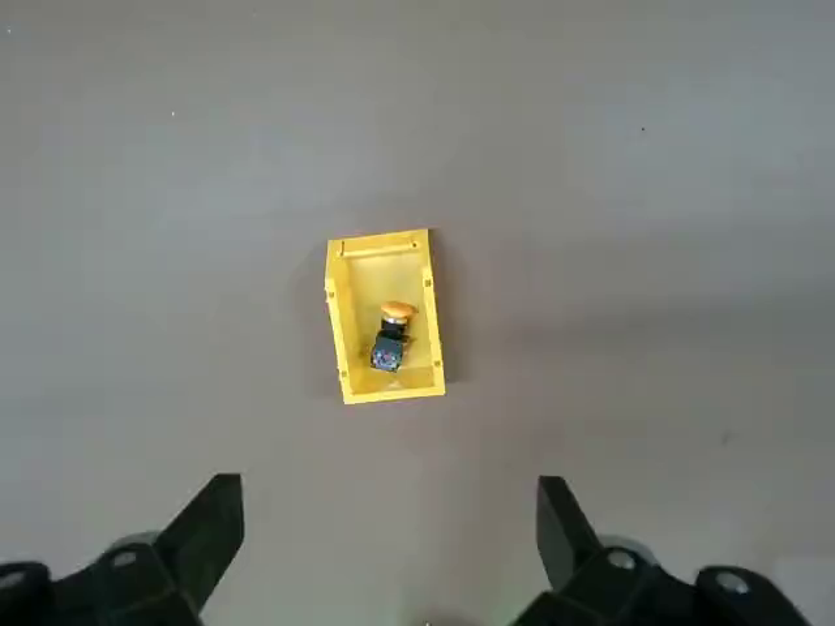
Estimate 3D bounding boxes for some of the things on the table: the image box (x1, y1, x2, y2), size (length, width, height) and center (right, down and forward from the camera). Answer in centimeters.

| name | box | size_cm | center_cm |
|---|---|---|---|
| yellow plastic box | [325, 230, 445, 404] | [18.0, 11.3, 7.5] | [-3.4, 0.2, 57.8] |

